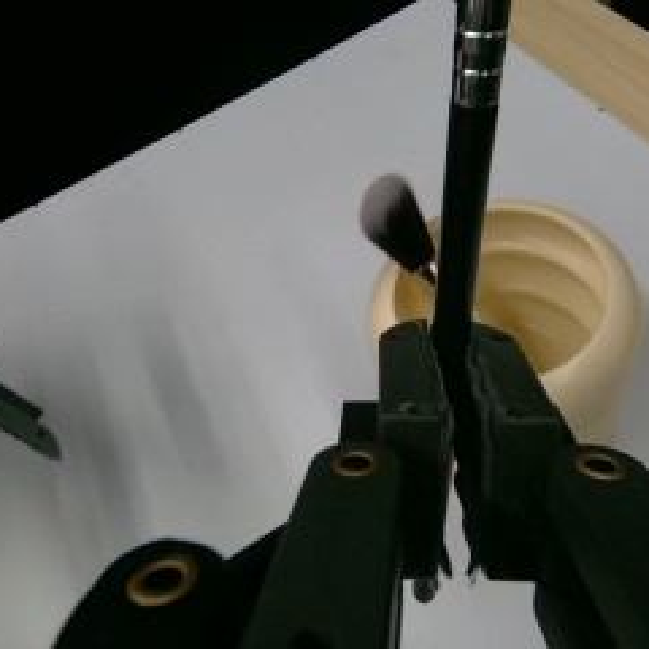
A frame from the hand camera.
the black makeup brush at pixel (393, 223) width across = 0.7 in
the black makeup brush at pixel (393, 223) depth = 8.4 in
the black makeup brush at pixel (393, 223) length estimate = 1.5 in
